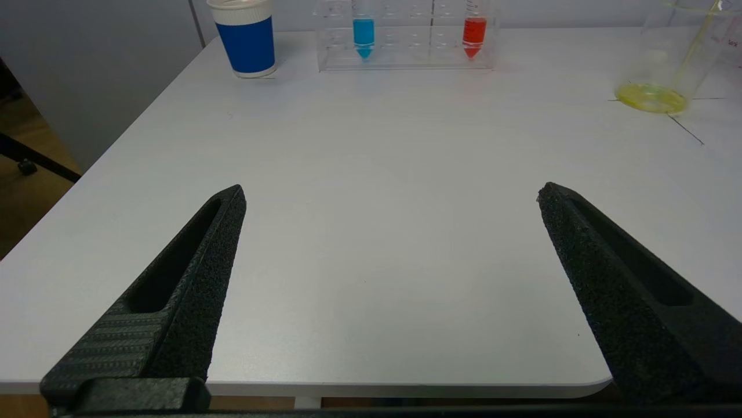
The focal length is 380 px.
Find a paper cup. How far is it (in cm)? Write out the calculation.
Pixel: (243, 21)
Edge pixels: (221, 39), (272, 36)
Size in the image = √((272 − 221)² + (39 − 36)²) = 51 px
Real size ≈ 6.6 cm
Depth = focal length × real size / size in the image = 380 × 6.6 / 51 = 49.2 cm
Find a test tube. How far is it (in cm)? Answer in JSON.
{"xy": [359, 31], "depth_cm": 50.5}
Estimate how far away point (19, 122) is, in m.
1.951
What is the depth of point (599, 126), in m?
0.408
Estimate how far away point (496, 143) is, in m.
0.387
